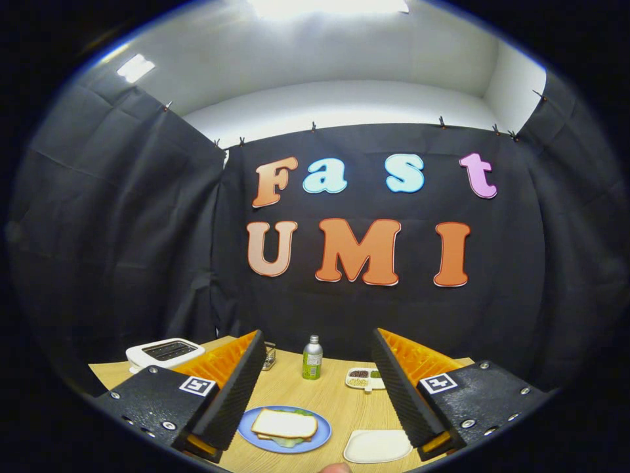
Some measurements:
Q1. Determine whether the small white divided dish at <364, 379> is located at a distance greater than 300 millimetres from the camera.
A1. yes

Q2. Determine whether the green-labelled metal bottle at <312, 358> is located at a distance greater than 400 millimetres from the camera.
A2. yes

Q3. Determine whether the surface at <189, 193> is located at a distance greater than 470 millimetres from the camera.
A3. yes

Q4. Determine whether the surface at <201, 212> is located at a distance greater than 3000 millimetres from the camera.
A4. no

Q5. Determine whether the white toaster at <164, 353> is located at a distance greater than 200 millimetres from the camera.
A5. yes

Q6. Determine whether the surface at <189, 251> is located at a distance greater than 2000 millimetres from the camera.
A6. no

